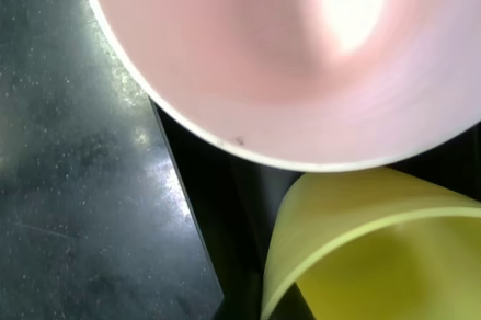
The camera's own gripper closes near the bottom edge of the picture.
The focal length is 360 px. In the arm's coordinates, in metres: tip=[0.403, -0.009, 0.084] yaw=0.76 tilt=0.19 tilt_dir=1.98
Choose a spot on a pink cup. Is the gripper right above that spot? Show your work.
Pink cup: pixel (341, 52)
Where the gripper would land: (245, 222)
Offset right in the image: about 0.036 m
Offset up in the image: about 0.071 m
Image right, in the arm's axes = (cos(yaw), sin(yaw)) = (cos(0.76), sin(0.76)) = (0.725, 0.689)
Image up, in the arm's axes = (-sin(yaw), cos(yaw)) = (-0.689, 0.725)
Move = offset right * image right + offset up * image up = 0.036 * (0.725, 0.689) + 0.071 * (-0.689, 0.725) = (-0.023, 0.076) m
Target = tip + move = (0.403, -0.009) + (-0.023, 0.076) = (0.380, 0.067) m
Length of the move = sqrt((-0.023)^2 + 0.076^2) = 0.079 m
Lined up (within 0.02 m)? 0.079 >= 0.02, so no
